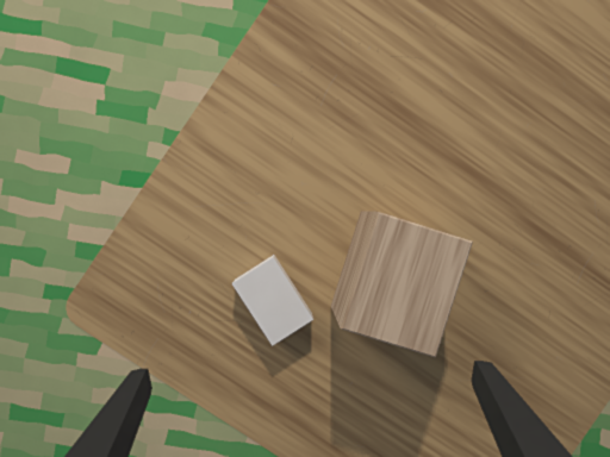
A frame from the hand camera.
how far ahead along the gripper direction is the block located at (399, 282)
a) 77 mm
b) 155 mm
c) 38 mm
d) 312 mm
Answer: b)
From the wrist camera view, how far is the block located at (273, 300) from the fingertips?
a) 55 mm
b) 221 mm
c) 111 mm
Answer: b)
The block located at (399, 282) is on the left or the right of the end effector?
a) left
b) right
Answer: b)
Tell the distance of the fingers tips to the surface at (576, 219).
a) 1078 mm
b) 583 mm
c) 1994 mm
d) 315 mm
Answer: d)
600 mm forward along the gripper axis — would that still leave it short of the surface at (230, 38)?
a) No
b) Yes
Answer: a)
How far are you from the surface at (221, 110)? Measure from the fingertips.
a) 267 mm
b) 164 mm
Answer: a)
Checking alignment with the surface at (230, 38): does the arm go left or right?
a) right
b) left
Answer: b)
